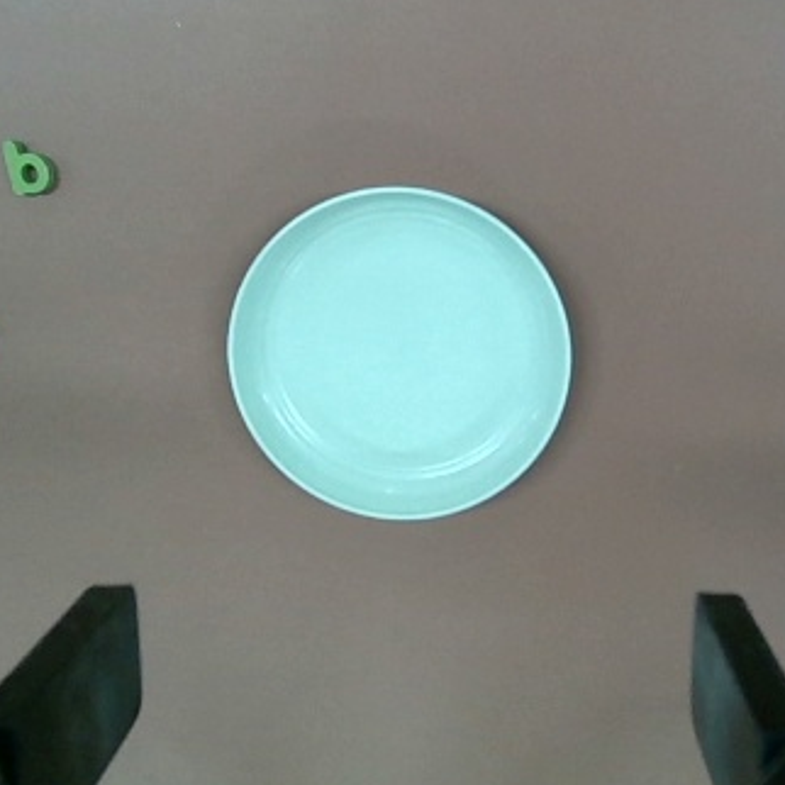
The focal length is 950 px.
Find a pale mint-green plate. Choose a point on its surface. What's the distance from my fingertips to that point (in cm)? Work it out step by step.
Where the fingertips would meet: at (424, 613), depth ≈ 16.4 cm
Pale mint-green plate: at (401, 344), depth ≈ 56.4 cm
Ahead = object depth − fingertip depth = 56.4 − 16.4 = 40.0 cm
Right of the fingertips ≈ -4.0 cm
Down from the fingertips ≈ -1.5 cm
Straight-line distance = √(ahead² + right² + down²) = √(40.0² + (-4.0)² + (-1.5)²) = 40.2 cm
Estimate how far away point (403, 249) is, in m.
0.55
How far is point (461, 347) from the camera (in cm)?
56.3
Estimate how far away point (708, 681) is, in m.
0.14
